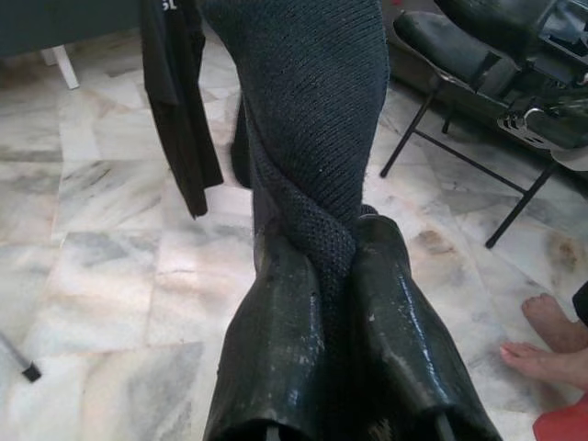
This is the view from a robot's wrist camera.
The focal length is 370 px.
<question>What distance is the spot at pixel (430, 265) from the camera at? A rough figure will do.</question>
<answer>The depth is 41 inches.</answer>
<question>depth from camera for the spot at pixel (383, 219)
A rough figure will do.</question>
<answer>Roughly 3 inches from the viewpoint.</answer>
<question>Camera distance of the spot at pixel (274, 111)? A rough figure will do.</question>
<answer>Roughly 3 inches.</answer>
<question>How far does the spot at pixel (569, 251) sit from the spot at pixel (430, 265)? A rough figure will do.</question>
<answer>About 19 inches apart.</answer>
<question>Is the spot at pixel (501, 327) further away from the camera than the spot at pixel (569, 251)? Answer yes or no.</question>
<answer>no</answer>
